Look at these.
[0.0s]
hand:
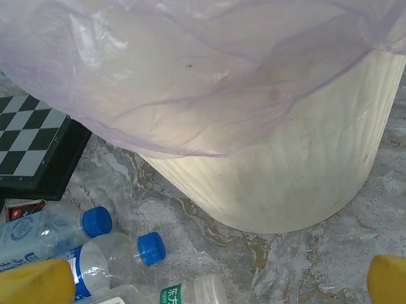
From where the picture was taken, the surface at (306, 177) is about 191 millimetres away.
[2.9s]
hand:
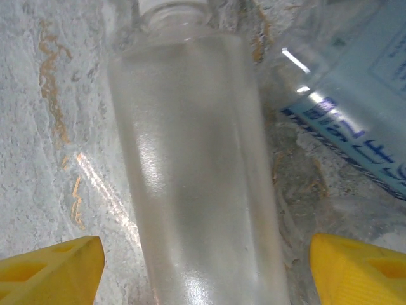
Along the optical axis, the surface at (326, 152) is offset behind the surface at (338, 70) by 57 millimetres.
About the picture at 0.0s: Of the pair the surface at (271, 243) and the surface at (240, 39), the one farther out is the surface at (271, 243).
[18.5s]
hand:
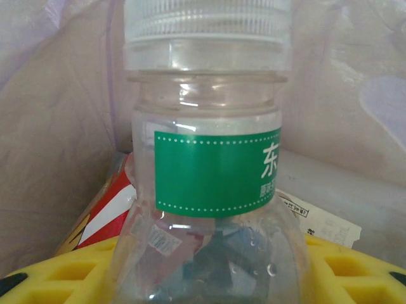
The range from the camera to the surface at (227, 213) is 68 millimetres.
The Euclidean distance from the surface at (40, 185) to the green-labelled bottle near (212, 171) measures 125 millimetres.
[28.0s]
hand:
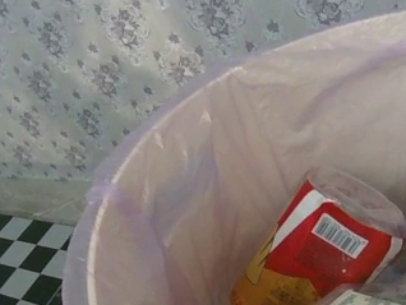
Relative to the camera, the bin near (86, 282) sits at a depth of 178 millimetres.
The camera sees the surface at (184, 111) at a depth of 263 millimetres.
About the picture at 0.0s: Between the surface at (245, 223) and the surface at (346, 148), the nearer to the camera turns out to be the surface at (346, 148).
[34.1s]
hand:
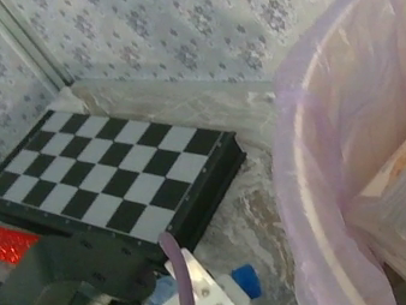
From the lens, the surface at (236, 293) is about 331 millimetres away.
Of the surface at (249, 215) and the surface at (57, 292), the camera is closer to the surface at (57, 292).
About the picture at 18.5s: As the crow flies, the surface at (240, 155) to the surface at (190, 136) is 14 millimetres.
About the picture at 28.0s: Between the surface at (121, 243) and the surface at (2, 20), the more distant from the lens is the surface at (2, 20).
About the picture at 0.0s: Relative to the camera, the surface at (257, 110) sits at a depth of 117 millimetres.
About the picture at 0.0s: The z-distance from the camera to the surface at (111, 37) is 83 millimetres.
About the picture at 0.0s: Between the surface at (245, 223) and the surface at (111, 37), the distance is 217 millimetres.
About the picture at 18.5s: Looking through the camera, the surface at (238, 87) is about 67 millimetres away.
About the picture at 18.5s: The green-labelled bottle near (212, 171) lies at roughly 65 millimetres from the camera.
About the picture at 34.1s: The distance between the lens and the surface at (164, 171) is 575 millimetres.
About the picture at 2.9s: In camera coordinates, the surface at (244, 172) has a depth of 89 millimetres.
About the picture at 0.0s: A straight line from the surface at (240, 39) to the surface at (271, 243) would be 240 millimetres long.
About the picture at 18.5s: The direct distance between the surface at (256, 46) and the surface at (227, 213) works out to 46 millimetres.
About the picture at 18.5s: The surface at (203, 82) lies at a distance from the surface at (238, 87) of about 10 millimetres.
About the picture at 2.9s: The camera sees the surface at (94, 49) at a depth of 142 millimetres.
